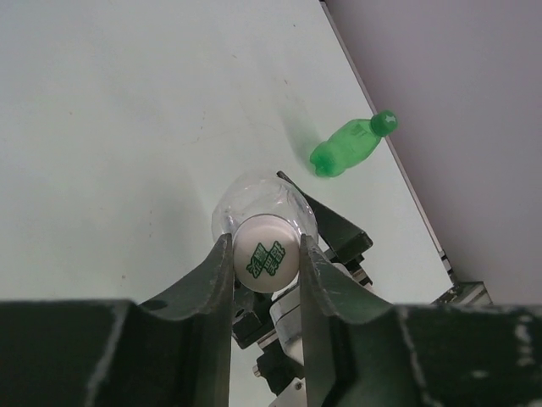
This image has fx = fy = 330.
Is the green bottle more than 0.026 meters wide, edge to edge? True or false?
True.
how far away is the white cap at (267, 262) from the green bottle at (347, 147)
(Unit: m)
0.376
